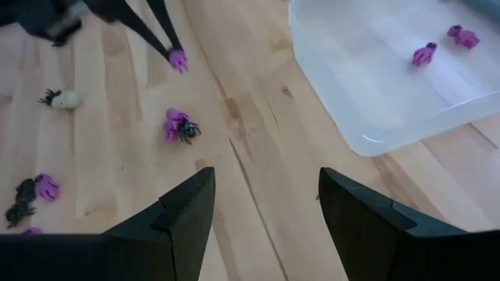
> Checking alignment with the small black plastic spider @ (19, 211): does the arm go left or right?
Left
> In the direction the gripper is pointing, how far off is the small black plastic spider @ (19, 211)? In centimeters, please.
Roughly 12.4 cm
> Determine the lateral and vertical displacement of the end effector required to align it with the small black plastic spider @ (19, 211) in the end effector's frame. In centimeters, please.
24.8 cm left, 10.7 cm down
